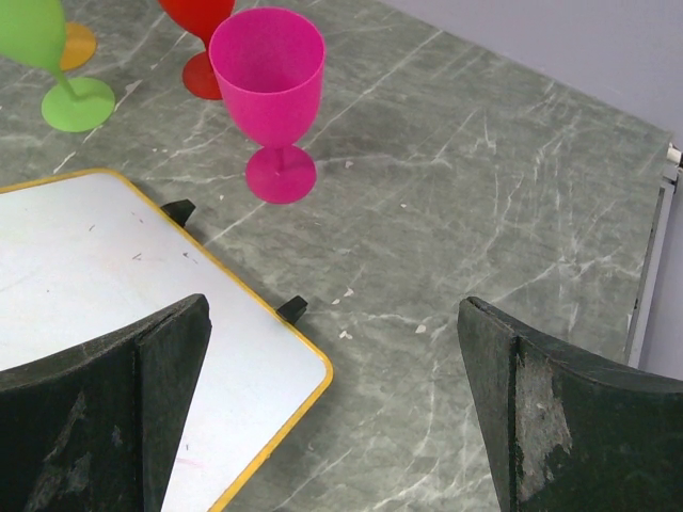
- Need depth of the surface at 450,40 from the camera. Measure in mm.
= 553
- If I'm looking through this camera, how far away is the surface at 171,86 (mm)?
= 479
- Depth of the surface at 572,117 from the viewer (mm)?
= 525
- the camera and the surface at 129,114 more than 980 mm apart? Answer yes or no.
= No
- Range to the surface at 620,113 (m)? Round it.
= 0.54
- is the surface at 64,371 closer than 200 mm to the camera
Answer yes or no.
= Yes
